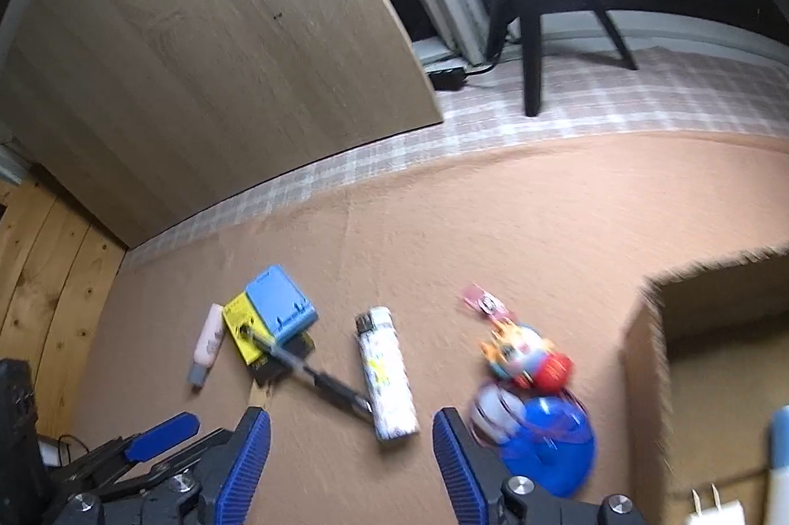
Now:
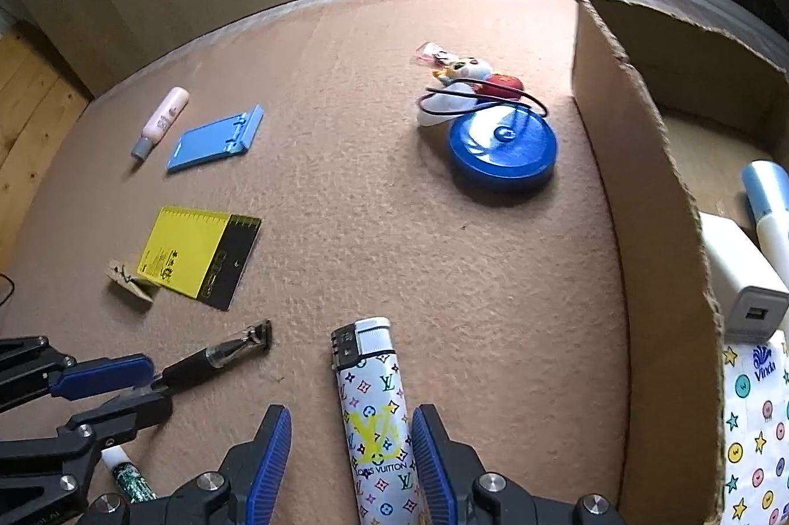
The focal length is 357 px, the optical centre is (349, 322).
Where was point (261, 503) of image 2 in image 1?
on the gripper
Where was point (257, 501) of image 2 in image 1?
on the gripper
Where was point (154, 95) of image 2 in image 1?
[191, 282]
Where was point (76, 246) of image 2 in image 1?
hidden
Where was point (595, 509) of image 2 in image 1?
on the gripper
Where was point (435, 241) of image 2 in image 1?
out of view
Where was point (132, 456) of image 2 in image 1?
out of view
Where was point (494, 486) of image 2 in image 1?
on the gripper
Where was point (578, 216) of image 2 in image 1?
hidden
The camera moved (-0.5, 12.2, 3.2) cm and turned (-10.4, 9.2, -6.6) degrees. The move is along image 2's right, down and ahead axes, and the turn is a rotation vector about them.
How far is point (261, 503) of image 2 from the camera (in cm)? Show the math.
Match in image 1: it moves with the camera, so can't triangulate
Depth by eye ≈ 7.8 cm
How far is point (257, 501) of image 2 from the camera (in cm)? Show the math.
Match in image 1: it moves with the camera, so can't triangulate
Depth by eye ≈ 7.6 cm
